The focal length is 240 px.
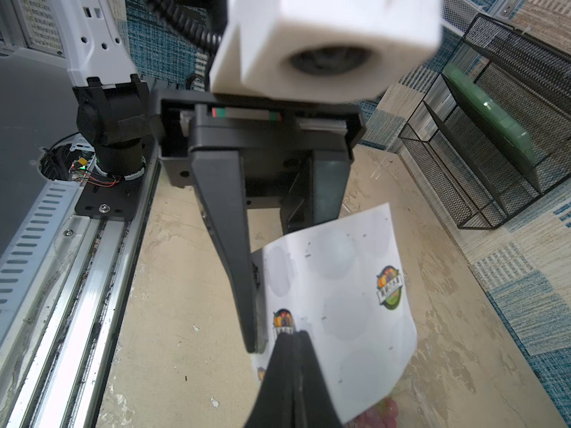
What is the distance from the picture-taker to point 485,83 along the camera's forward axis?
61.0 cm

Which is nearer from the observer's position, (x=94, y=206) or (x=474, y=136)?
(x=94, y=206)

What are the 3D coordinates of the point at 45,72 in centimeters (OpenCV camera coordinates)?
(-48.2, -26.5, 49.4)

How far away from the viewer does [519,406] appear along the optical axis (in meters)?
0.404

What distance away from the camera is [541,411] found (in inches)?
16.23

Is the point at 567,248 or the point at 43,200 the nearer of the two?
the point at 43,200

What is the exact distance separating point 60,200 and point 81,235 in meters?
0.067

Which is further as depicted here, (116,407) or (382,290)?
(116,407)

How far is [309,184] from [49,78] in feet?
2.131

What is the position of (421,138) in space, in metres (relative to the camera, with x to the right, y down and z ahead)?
(0.446, -0.231, 0.768)

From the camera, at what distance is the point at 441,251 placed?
0.592 m

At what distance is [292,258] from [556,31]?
792 millimetres

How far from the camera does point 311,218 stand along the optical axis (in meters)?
0.122

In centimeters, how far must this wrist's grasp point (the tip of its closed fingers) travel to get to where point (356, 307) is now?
3.1

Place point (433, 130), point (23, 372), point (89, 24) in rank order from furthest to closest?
point (433, 130) > point (89, 24) > point (23, 372)

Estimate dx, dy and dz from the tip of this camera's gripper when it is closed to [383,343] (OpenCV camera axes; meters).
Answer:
(0.041, 0.005, 0.012)

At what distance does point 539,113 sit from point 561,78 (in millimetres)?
88

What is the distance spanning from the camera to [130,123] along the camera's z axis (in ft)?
1.088

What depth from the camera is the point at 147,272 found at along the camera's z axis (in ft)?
1.110

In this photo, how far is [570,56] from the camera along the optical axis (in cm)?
43.5

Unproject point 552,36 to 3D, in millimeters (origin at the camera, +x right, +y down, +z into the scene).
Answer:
(574, -356, 493)

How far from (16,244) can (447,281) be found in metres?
0.739

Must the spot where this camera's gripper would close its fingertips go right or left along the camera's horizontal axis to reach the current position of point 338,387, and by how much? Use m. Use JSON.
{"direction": "right", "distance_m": 0.018}

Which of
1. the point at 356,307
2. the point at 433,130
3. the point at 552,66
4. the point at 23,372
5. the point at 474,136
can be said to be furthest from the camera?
the point at 433,130

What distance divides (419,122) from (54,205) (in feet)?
3.000

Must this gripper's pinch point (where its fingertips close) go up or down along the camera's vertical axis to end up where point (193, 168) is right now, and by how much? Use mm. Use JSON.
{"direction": "up", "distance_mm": 68}

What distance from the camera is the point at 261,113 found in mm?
114
